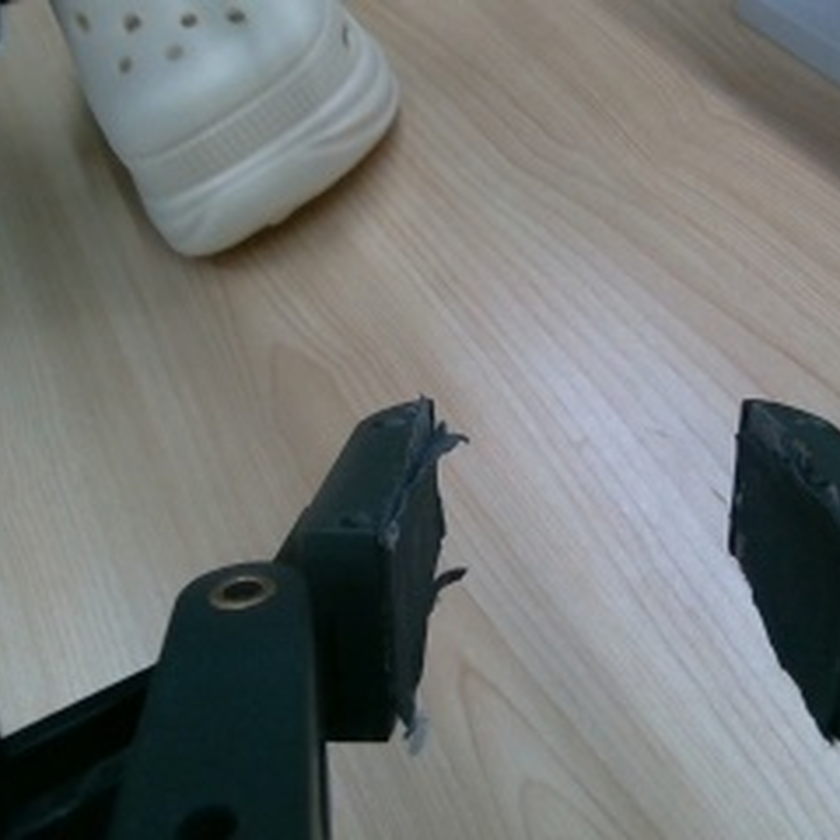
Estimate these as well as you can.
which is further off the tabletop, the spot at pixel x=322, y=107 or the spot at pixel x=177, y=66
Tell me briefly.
The one that's higher is the spot at pixel x=177, y=66.
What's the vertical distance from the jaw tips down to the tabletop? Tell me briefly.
The fingertips are 9.2cm off the tabletop.
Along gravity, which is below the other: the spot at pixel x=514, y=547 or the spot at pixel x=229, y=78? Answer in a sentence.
Of the spot at pixel x=514, y=547 and the spot at pixel x=229, y=78, the spot at pixel x=514, y=547 is lower.
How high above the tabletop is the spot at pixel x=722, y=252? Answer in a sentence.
Measured up from the tabletop, the spot at pixel x=722, y=252 is at 0.0cm.
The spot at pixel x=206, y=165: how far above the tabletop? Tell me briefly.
The spot at pixel x=206, y=165 is 3.8cm above the tabletop.
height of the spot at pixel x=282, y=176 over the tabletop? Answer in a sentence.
Measured up from the tabletop, the spot at pixel x=282, y=176 is at 2.6cm.
